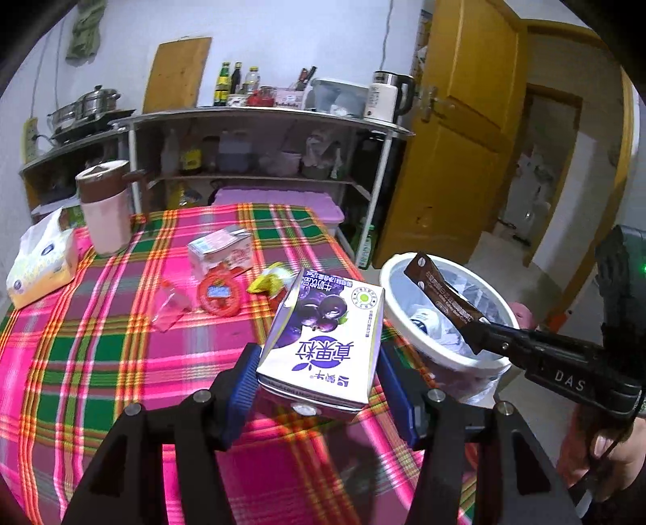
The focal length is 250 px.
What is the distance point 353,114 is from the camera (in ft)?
2.963

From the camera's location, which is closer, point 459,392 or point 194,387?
point 194,387

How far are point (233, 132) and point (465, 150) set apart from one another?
1.151 metres

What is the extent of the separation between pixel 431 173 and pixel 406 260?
886 millimetres

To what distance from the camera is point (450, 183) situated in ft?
3.590

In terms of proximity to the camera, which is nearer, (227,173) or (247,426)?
(247,426)

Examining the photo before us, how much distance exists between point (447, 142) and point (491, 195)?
59.4cm

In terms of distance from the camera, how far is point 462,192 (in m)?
1.154

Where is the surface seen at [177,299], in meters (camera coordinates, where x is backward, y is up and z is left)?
(-0.234, -0.018, 0.153)

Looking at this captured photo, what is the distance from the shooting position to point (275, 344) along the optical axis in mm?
109

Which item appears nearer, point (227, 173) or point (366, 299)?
point (366, 299)

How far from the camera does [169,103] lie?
2.647ft

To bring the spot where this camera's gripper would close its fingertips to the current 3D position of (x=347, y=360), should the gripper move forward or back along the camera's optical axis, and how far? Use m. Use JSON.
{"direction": "back", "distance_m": 0.024}

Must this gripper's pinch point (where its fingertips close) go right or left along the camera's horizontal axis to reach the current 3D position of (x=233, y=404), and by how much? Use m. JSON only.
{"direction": "left", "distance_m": 0.030}

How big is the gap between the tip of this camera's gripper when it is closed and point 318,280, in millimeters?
36

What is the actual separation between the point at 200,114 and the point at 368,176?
842 millimetres

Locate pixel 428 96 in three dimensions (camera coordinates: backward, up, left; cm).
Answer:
(-75.9, 79.1, -46.2)

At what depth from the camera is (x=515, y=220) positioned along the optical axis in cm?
248.9

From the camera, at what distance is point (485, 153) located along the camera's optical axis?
102.2 centimetres

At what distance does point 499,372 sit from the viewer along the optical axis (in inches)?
9.07

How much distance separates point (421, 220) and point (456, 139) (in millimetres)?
477

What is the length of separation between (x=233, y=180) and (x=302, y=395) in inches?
48.45

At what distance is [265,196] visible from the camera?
104.2 cm

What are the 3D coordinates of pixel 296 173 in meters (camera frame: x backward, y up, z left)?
(-1.156, 0.545, 0.117)

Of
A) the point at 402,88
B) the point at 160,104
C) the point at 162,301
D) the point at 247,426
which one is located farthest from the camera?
the point at 160,104

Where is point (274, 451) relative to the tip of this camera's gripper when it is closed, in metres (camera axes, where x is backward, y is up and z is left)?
(-0.020, -0.090, 0.034)

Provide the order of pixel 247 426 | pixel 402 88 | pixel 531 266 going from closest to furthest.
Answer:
pixel 247 426
pixel 402 88
pixel 531 266
